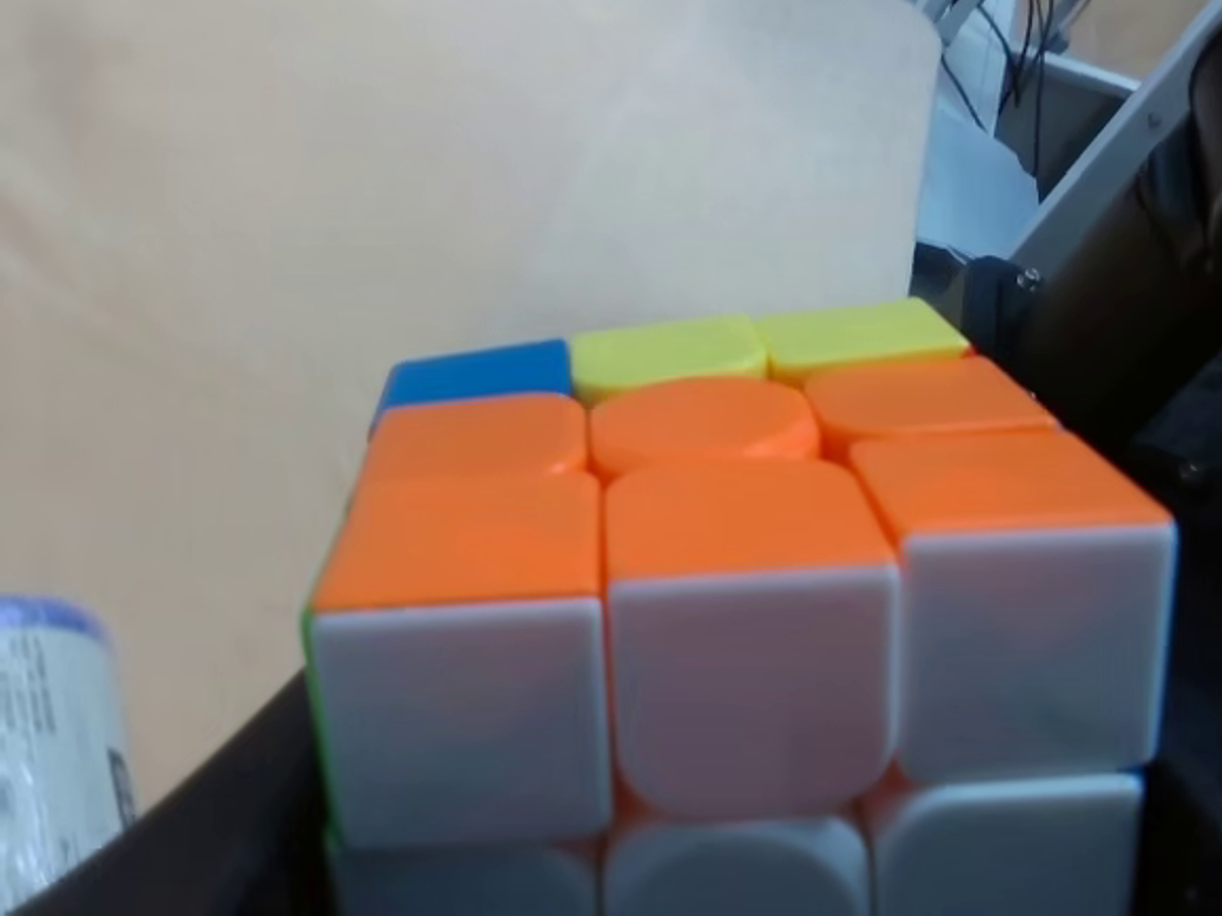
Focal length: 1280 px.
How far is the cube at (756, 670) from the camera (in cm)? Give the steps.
Actual span ≈ 2.3 cm
Edges: (748, 460), (762, 814)
Span in pixels = √((762 - 748)² + (814 - 460)²) = 354 px
Distance from the camera = focal length × actual span / span in pixels = 1280 × 2.3 / 354 = 8.3 cm
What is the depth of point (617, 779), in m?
0.080
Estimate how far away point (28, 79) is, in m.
0.440
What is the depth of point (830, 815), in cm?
8.1
